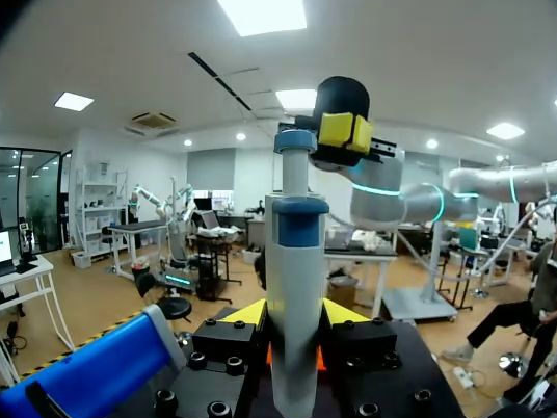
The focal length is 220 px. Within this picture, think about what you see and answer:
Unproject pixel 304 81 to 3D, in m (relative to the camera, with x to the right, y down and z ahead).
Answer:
(0.305, -1.588, 2.406)

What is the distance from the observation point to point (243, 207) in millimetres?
5714

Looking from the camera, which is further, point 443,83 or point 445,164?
point 445,164

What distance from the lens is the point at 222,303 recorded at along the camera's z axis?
2261 millimetres

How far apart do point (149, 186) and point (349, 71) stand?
499.0 cm

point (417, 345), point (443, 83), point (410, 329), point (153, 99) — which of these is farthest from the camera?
point (153, 99)

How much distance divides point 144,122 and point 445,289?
5.660m

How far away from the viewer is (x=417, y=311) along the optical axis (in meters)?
1.726

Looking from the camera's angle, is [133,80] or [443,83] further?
[133,80]

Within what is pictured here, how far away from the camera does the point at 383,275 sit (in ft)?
5.400

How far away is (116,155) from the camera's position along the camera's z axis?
377.5 centimetres

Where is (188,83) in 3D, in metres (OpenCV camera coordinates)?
(-1.166, -1.603, 2.327)

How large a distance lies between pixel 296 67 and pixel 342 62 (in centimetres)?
50.4

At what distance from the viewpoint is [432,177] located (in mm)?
4625

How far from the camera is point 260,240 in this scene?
13.181 feet

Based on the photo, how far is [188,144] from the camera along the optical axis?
508.3cm

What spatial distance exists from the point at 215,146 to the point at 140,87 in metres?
3.350
